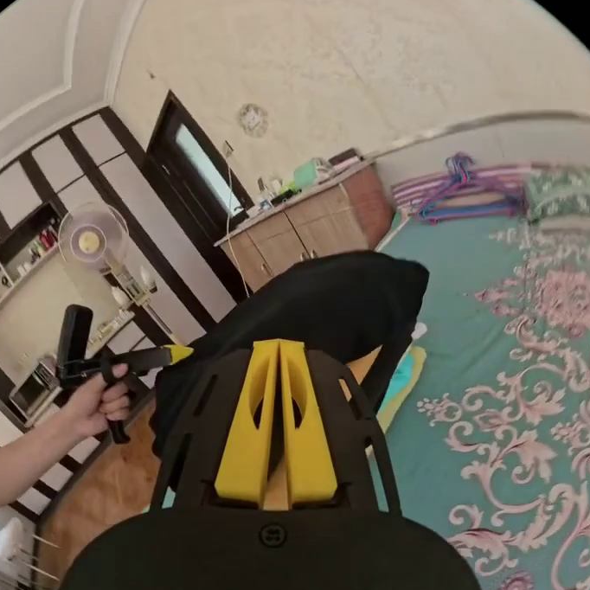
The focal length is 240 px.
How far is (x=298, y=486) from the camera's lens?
2.03 inches

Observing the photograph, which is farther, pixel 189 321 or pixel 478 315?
pixel 189 321

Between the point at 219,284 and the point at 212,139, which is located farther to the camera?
the point at 219,284

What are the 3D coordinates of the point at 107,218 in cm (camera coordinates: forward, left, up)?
(124.5, 115.5, 55.0)

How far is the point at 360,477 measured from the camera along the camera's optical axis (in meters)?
0.054

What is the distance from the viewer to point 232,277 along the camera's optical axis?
2676 millimetres

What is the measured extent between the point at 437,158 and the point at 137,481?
2.725 meters

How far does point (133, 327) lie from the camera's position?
6.712 feet

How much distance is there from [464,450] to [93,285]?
2890 millimetres

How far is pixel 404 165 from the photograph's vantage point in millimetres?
1077

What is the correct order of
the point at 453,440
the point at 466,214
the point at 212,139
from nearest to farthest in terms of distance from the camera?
the point at 453,440 → the point at 466,214 → the point at 212,139

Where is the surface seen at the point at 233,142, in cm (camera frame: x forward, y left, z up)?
(159.0, 41.2, 113.0)

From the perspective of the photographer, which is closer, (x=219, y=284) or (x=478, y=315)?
(x=478, y=315)

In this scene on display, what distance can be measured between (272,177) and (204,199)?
998 mm

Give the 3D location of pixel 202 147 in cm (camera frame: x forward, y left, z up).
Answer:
(179.9, 72.3, 127.4)

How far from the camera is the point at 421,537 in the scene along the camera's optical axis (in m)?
0.033

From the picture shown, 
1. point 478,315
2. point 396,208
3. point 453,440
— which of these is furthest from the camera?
point 396,208

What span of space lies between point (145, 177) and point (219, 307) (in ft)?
5.406

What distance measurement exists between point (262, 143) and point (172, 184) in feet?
4.482

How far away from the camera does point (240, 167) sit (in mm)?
1715

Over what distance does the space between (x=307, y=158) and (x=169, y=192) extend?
1.687 metres

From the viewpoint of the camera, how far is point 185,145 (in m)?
1.892

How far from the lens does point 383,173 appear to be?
1167mm
